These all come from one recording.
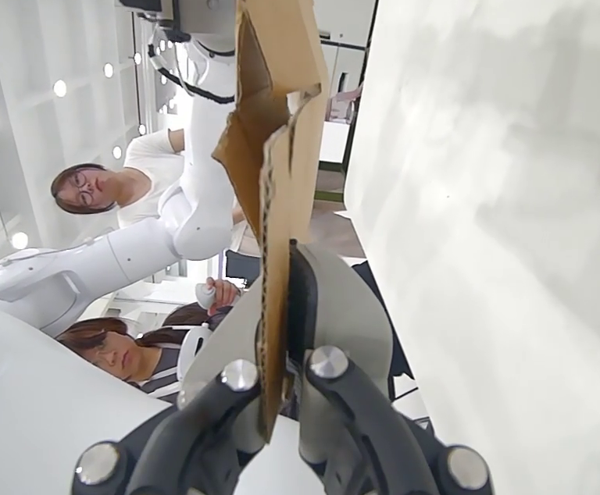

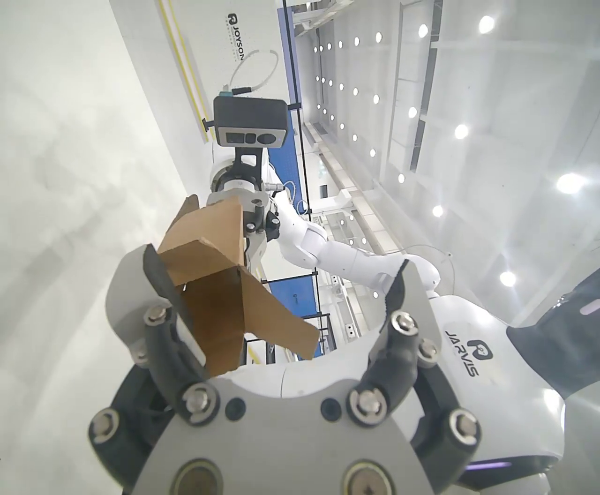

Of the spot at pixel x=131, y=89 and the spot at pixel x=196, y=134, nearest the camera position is the spot at pixel x=131, y=89.
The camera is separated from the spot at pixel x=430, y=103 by 4023 millimeters.
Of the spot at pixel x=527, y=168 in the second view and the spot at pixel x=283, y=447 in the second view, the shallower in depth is the spot at pixel x=283, y=447 in the second view.
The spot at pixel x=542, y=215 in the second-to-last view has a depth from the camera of 228 millimeters.
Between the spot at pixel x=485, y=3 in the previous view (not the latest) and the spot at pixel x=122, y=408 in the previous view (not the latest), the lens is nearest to the spot at pixel x=485, y=3 in the previous view (not the latest).
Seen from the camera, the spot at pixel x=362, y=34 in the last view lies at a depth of 5090 millimeters.
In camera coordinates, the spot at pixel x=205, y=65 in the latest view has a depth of 2271 millimeters.
